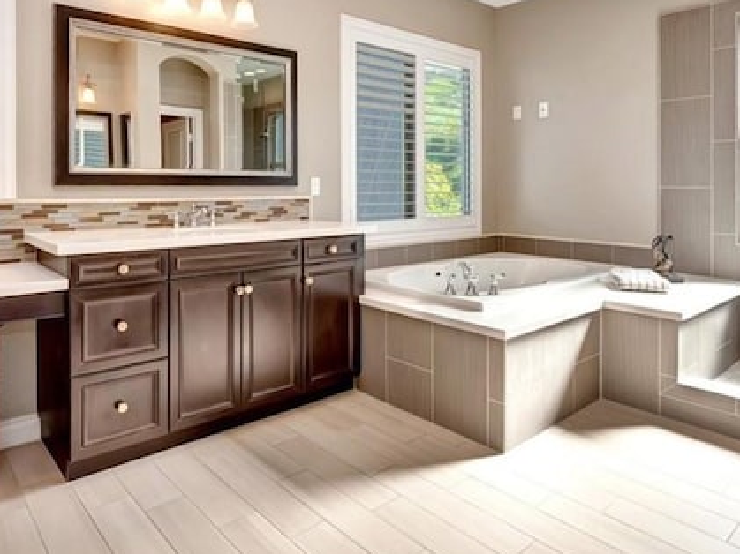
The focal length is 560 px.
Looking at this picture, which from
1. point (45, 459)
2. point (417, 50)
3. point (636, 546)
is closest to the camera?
point (636, 546)

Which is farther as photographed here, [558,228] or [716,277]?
[558,228]

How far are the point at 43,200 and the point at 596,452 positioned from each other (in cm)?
254

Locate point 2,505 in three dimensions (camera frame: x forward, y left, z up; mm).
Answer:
(1890, 1270, -788)

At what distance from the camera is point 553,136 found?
4.20 meters

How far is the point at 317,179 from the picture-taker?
3.28 metres

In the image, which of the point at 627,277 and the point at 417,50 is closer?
the point at 627,277

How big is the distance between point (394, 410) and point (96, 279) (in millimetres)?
1526

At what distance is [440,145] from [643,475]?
2547 millimetres

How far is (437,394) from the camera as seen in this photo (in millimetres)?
2651

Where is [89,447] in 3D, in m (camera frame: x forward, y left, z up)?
(2.06, 1.05, -0.63)

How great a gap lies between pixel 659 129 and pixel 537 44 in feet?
3.64

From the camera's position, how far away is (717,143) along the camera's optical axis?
11.4ft

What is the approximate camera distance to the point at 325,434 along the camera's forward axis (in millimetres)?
2516

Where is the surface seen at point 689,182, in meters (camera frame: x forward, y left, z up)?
(3.61, -1.94, 0.59)

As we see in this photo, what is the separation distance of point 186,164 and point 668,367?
8.20 feet

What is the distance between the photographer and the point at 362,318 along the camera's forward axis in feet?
9.76

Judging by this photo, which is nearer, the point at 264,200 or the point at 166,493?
the point at 166,493

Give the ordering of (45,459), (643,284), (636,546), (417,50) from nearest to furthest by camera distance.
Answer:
(636,546)
(45,459)
(643,284)
(417,50)

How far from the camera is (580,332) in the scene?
2879mm

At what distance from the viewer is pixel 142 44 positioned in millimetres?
2479

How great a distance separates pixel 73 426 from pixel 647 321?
2588 mm

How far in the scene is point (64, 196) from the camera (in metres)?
2.31
